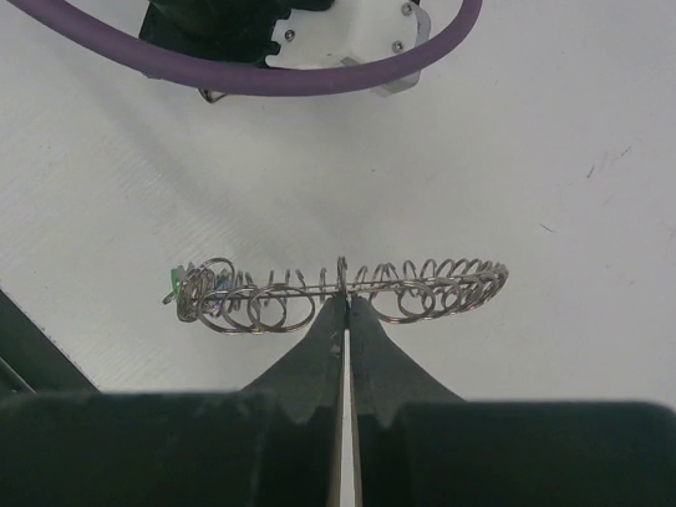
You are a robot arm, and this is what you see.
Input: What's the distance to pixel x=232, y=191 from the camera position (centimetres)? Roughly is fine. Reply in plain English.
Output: Its depth is about 37 centimeters.
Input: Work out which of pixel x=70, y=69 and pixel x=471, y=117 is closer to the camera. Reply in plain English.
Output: Pixel x=70, y=69 is the nearer one.
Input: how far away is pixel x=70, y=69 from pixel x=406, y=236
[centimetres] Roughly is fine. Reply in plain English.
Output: I'd say 28 centimeters.
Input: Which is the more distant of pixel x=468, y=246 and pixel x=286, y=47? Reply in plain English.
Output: That's pixel x=468, y=246.
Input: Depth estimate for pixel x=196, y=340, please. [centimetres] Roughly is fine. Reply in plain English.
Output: Estimated at 36 centimeters.
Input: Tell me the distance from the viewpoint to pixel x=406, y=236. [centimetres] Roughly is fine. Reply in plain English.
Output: It's 39 centimeters away.
